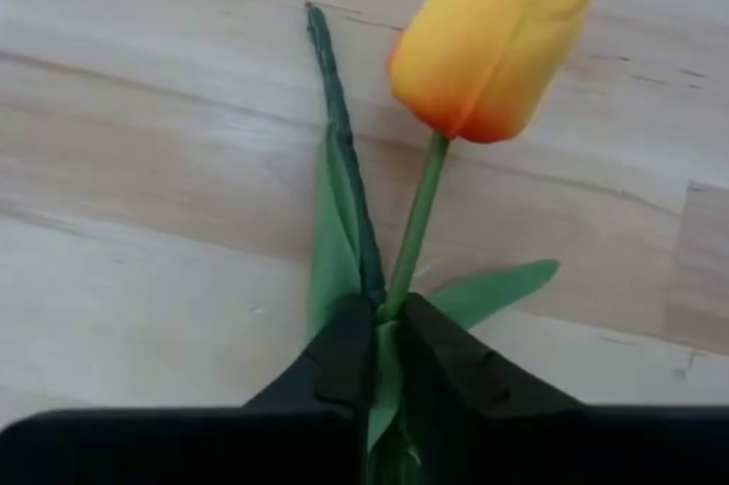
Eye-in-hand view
Before grasping the orange-yellow tulip near (x=487, y=40), does the gripper need to go left? nope
Before grasping the long green leaf near (x=475, y=297), does the gripper need to go left? nope
Calculate the gripper-frame translation, excluding approach, that aligns the gripper with the tulip stem near (x=425, y=194). Give it in cm. No need to be exact. right by 1 centimeter, then up by 3 centimeters
